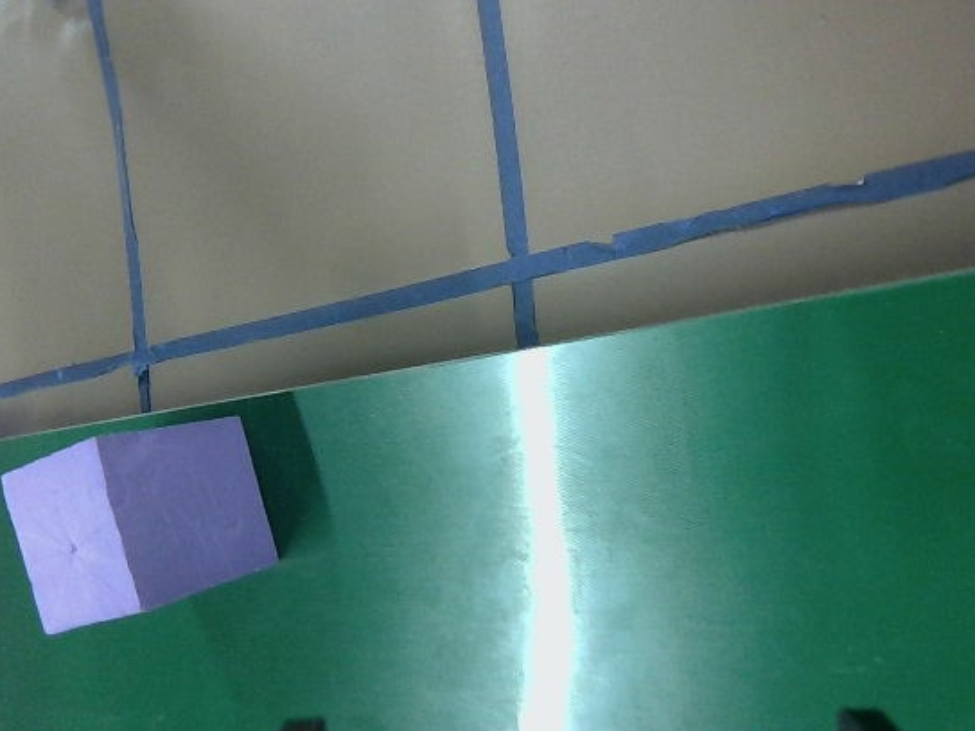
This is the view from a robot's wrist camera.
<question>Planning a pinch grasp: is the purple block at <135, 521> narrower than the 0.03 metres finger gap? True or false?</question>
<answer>false</answer>
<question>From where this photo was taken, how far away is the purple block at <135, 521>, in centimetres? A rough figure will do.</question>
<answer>28</answer>
